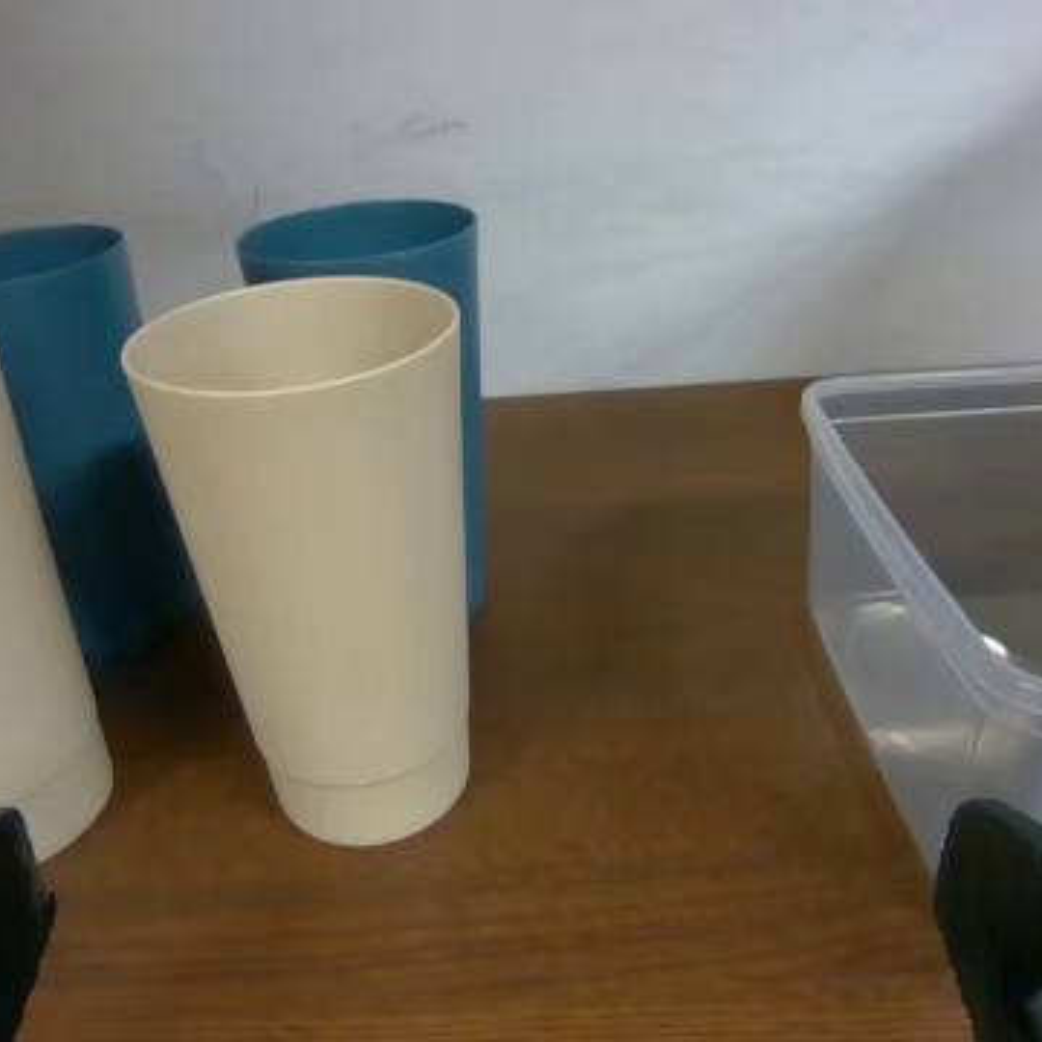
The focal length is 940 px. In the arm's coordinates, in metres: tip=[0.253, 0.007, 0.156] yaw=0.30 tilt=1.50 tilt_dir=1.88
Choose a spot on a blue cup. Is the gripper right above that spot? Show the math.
Blue cup: pixel (39, 279)
Where the gripper would land: below the picture
Error right in the picture ≈ -0.161 m
Error up in the picture ≈ 0.257 m
Picture right, in the arm's axes = (cos(yaw), sin(yaw)) = (cos(0.30), sin(0.30)) = (0.955, 0.296)
Picture up, in the arm's axes = (-sin(yaw), cos(yaw)) = (-0.296, 0.955)
Move = error right × picture right + error up × picture up = -0.161 × (0.955, 0.296) + 0.257 × (-0.296, 0.955) = (-0.230, 0.198) m
New position = tip + move = (0.253, 0.007) + (-0.230, 0.198) = (0.023, 0.205) m
Length of the move = √((-0.230)² + 0.198²) = 0.303 m
Lined up (within 0.02 m)? 0.303 ≥ 0.02, so no
